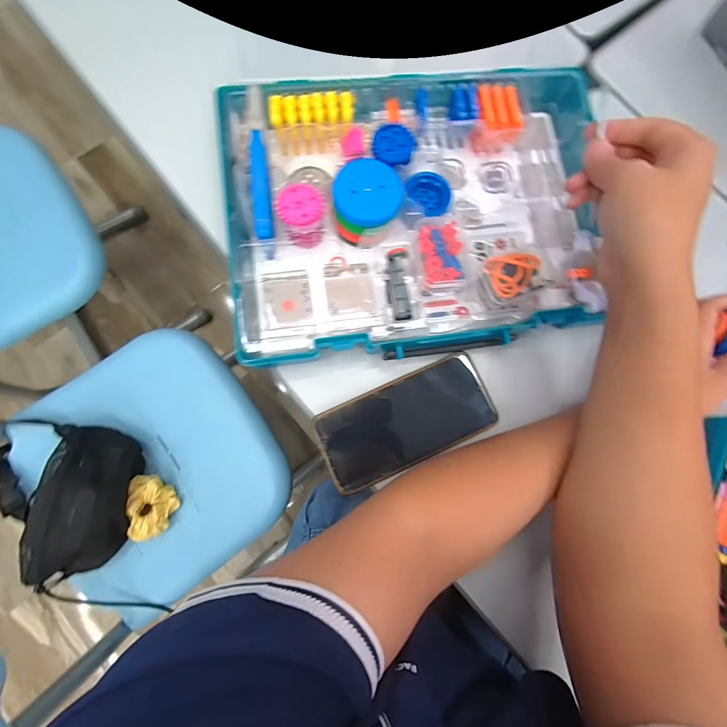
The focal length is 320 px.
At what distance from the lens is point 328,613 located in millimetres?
161

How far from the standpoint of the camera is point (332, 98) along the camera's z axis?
11.53 inches

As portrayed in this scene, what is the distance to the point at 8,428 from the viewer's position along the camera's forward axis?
1.656ft

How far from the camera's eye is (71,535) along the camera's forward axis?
417 millimetres

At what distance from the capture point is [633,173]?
0.684 ft

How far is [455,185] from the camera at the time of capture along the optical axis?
0.334 m

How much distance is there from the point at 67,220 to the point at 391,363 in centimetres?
66.4

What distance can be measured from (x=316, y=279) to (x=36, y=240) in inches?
24.15

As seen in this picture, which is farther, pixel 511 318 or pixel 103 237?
pixel 103 237

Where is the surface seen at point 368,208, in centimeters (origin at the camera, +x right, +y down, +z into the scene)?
(0.4, -13.6, 28.4)

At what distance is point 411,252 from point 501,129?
15.6 cm

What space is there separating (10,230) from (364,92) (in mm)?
679

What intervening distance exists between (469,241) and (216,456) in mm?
514

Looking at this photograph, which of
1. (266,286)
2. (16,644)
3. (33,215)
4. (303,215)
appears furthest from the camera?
(16,644)

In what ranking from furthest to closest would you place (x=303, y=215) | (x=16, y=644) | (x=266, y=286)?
(x=16, y=644)
(x=266, y=286)
(x=303, y=215)

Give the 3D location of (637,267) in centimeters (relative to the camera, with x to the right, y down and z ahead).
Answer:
(17.8, -6.3, 21.0)

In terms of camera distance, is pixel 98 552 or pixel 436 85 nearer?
pixel 436 85

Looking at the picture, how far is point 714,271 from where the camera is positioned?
351mm

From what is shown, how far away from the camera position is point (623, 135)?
0.791ft

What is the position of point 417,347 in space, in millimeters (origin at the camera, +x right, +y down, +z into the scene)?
(48, -14, 285)

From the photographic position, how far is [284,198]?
0.278 meters

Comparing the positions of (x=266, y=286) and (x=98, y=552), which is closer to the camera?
(x=266, y=286)

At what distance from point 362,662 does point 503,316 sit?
27.2cm
